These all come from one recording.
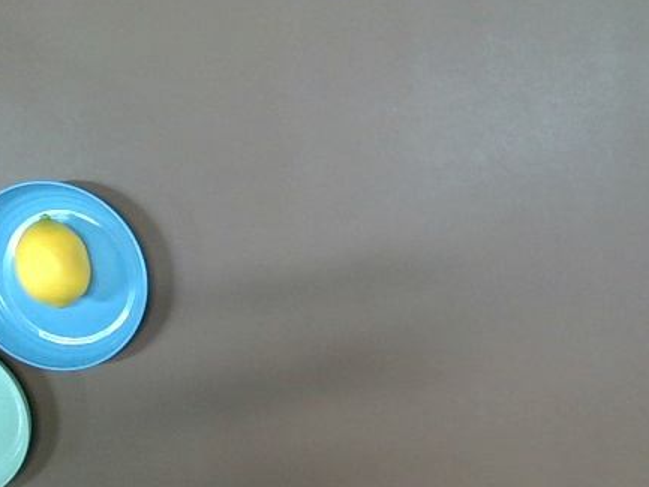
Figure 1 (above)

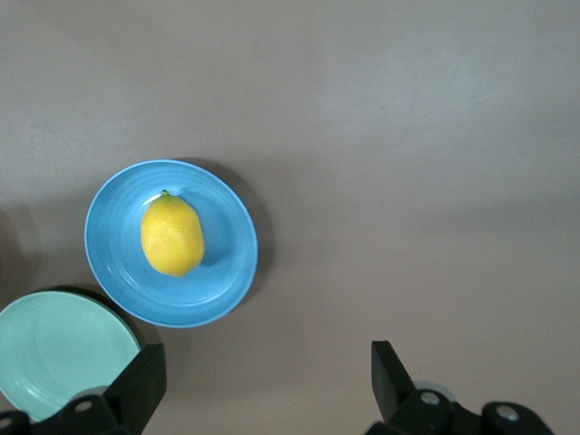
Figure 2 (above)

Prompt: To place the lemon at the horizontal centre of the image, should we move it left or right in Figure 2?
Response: Right.

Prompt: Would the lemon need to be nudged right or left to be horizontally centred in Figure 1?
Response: Right.

